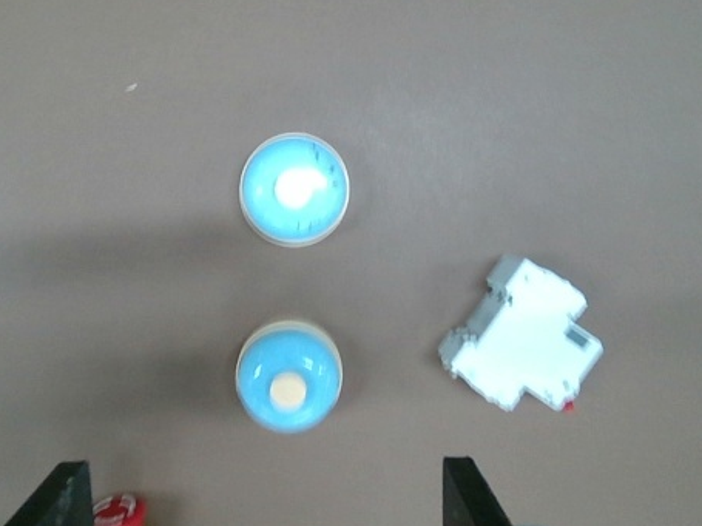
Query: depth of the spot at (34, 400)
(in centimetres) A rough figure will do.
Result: 35 centimeters
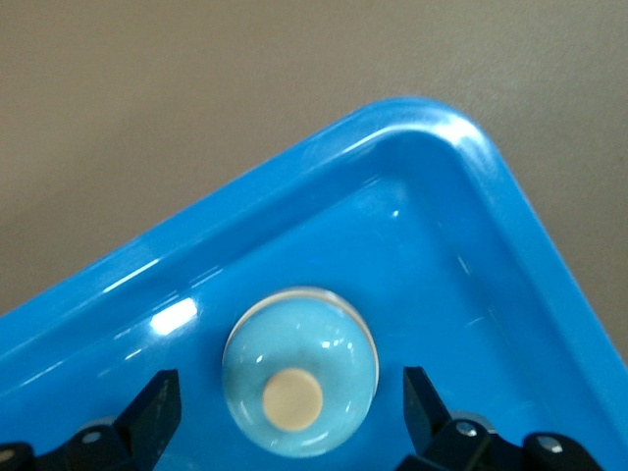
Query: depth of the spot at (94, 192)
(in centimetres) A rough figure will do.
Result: 17 centimeters
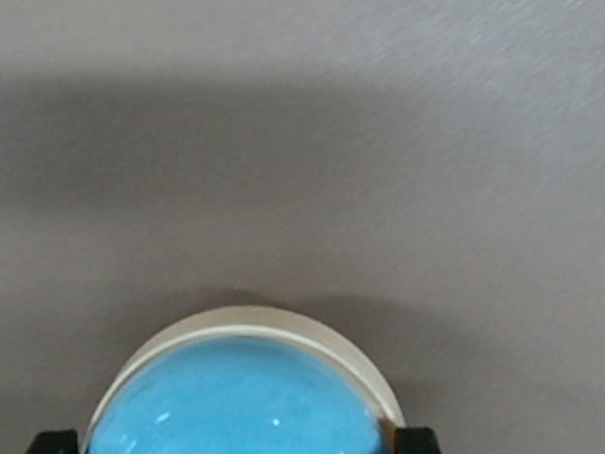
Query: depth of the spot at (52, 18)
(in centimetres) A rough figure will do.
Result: 18 centimeters
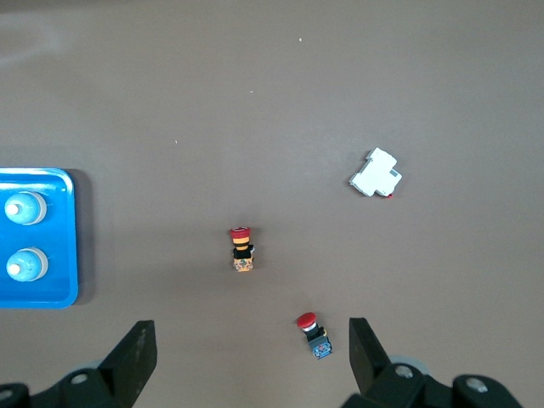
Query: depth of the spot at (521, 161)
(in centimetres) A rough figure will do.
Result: 59 centimeters
